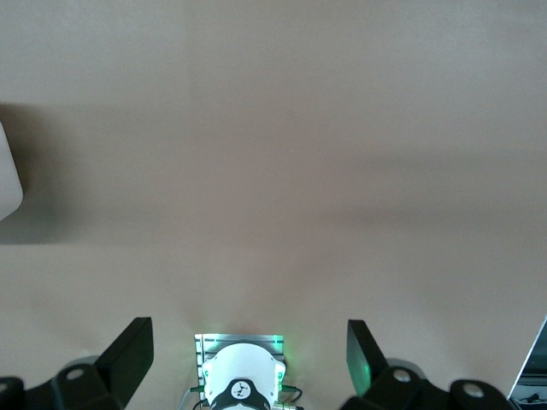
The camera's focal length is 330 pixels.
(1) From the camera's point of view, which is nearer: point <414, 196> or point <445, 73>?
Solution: point <445, 73>
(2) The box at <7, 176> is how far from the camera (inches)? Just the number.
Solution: 21.1
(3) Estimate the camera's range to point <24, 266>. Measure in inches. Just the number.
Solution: 25.6
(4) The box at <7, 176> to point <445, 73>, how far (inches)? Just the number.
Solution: 28.8
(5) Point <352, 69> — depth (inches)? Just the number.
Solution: 20.5
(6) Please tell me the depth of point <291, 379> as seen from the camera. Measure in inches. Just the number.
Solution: 30.8
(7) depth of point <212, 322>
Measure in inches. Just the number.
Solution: 28.0
